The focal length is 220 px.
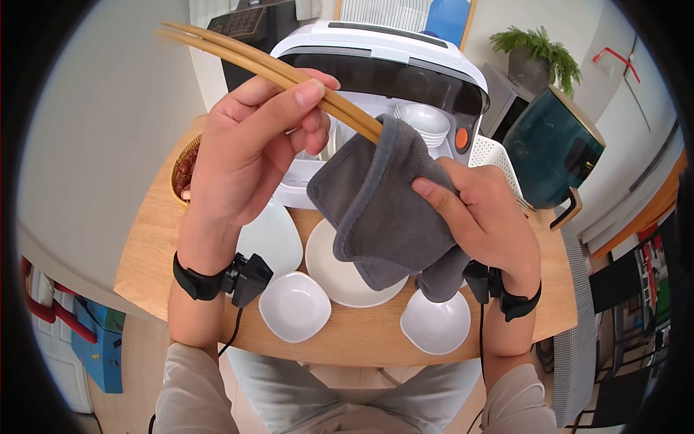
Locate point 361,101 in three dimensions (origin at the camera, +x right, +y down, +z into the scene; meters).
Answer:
(0.015, -0.288, 0.471)

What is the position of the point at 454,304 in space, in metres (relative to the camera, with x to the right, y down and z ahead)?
(0.158, 0.130, 0.312)

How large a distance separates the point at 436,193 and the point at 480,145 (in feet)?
1.41

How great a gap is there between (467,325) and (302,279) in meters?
0.27

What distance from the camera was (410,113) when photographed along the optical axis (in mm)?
429

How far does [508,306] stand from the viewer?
186 mm

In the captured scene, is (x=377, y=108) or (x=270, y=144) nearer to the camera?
(x=270, y=144)

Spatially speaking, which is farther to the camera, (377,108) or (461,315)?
(377,108)

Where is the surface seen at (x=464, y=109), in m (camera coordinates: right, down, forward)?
(0.259, -0.268, 0.433)

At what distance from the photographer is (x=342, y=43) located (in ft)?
0.76

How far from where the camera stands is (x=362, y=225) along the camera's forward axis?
0.17m

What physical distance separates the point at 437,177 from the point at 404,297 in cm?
25.4

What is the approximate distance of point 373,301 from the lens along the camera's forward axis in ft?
1.10

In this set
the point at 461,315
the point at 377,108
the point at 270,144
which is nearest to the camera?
the point at 270,144

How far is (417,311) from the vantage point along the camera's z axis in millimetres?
300

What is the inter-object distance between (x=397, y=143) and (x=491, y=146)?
18.85 inches

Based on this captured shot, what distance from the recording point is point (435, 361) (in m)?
0.30

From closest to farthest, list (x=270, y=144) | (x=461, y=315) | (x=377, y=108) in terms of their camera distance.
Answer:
1. (x=270, y=144)
2. (x=461, y=315)
3. (x=377, y=108)

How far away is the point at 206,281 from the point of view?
0.17 meters

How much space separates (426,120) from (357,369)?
1.04m

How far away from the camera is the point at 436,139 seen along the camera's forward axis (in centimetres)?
42.9

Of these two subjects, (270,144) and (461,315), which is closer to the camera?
(270,144)

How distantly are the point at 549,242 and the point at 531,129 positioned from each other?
30.0cm
